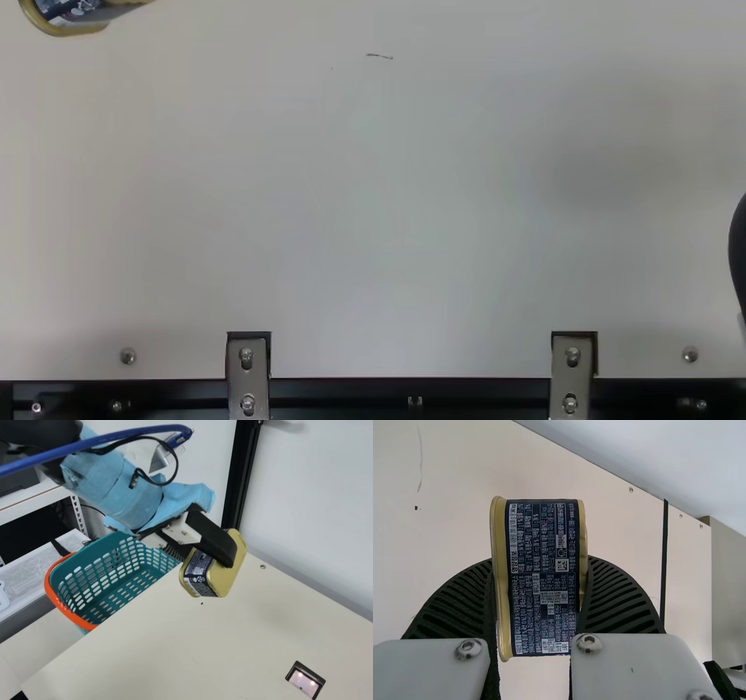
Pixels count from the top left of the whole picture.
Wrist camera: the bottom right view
Planning a pinch grasp: is the can @ (542, 578) narrower than the 1 inch finger gap? Yes or no? no
Whats the length of the can @ (542, 578)
(Unit: inches) No need to be exact. Digits only. 3
